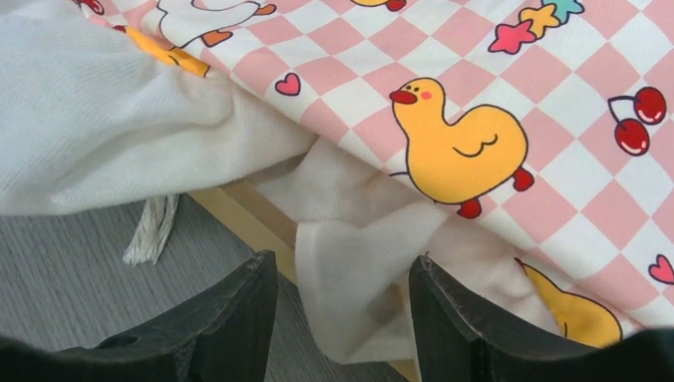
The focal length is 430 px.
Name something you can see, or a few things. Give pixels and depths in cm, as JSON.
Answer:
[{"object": "rail", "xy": [253, 218], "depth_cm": 16.3}, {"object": "ruffle", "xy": [362, 268], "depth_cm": 13.9}]

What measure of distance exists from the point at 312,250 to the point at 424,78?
0.07 m

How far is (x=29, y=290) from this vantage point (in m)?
0.23

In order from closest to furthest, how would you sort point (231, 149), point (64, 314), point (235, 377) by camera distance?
1. point (235, 377)
2. point (231, 149)
3. point (64, 314)

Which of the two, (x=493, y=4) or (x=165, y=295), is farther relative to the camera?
(x=165, y=295)

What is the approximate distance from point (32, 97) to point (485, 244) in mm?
150

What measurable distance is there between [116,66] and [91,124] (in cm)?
2.7

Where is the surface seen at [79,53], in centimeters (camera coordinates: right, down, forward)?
(-8.7, -4.6, 14.9)

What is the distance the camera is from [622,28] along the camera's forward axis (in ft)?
0.45

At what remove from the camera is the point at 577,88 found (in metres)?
0.13

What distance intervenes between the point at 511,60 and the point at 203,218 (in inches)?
7.43

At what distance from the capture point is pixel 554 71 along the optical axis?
0.448ft

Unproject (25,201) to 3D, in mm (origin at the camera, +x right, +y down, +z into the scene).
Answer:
(-98, 4, 138)

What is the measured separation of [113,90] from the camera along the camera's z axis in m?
0.15

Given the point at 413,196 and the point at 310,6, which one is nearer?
the point at 413,196

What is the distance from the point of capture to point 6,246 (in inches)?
9.11

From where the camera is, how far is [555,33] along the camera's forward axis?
0.461 ft

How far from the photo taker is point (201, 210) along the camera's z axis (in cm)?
25.9
